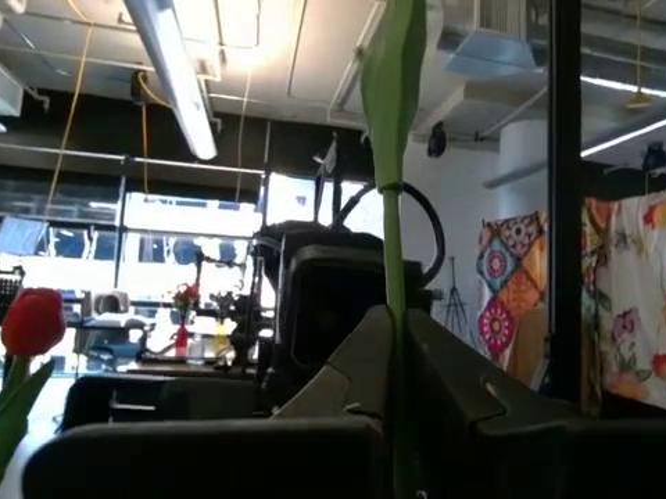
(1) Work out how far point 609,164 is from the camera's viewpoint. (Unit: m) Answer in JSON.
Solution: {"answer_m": 4.948}
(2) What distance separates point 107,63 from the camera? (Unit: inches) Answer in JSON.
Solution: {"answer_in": 157.2}
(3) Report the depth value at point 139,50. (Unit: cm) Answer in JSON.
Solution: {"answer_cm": 380.8}
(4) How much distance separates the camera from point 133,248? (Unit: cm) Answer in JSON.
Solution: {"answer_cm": 416.8}
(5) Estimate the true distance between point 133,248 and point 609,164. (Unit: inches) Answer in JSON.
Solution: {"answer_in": 201.7}
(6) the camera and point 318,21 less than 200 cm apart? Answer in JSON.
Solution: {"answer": false}
